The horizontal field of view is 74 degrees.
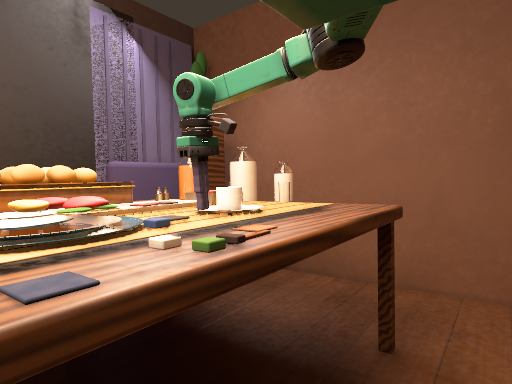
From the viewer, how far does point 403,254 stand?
8.943 feet

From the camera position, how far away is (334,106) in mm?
3014

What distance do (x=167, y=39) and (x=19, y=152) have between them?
6.241ft

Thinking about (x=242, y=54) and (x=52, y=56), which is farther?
(x=242, y=54)

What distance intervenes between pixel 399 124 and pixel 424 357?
1.715 meters

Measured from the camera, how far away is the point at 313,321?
2156mm

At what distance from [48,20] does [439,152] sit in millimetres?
3188

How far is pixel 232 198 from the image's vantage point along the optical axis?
133.8cm

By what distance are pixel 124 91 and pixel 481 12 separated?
293.7cm

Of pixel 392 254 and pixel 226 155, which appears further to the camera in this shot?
pixel 226 155

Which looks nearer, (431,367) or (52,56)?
(431,367)

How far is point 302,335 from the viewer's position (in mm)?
1968

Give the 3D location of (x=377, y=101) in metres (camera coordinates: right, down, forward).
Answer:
(0.997, -0.743, 2.792)

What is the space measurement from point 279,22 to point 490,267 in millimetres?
2757

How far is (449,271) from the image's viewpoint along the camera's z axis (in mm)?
2538

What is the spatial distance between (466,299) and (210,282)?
2.536m

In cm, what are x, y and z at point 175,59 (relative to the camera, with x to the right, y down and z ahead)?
(-87.7, -144.3, 370.4)

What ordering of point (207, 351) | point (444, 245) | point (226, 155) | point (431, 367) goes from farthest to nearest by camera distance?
point (226, 155), point (444, 245), point (207, 351), point (431, 367)

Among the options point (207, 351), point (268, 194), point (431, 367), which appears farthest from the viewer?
point (268, 194)

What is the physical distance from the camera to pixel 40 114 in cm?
263.5

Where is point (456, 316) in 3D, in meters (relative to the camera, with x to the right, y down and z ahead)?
(1.287, 0.799, 2.182)

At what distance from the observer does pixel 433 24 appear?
2.526m

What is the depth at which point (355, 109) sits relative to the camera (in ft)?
9.525
